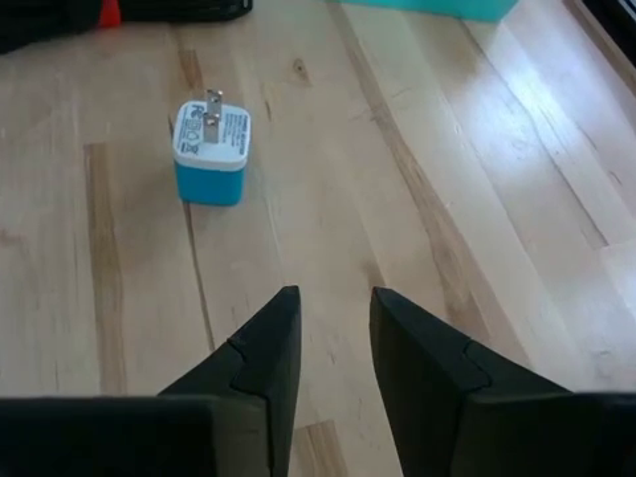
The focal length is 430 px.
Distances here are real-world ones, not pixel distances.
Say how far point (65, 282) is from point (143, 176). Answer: 63 mm.
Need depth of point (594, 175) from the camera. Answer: 282 mm.
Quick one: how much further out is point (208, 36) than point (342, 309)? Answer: 65 mm.
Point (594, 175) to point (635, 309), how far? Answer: 90 mm.
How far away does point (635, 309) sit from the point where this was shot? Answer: 238 mm.
